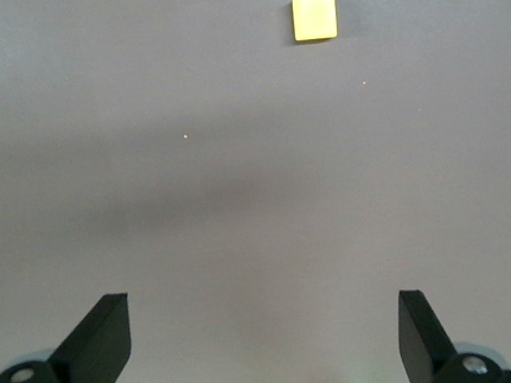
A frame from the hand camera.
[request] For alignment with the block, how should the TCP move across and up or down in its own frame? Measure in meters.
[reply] Getting the TCP in line with the block takes 0.038m right and 0.152m up.
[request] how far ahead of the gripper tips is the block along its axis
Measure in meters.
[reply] Ignoring sideways offset, the block is ahead of the fingertips along the approach axis by 0.398m.
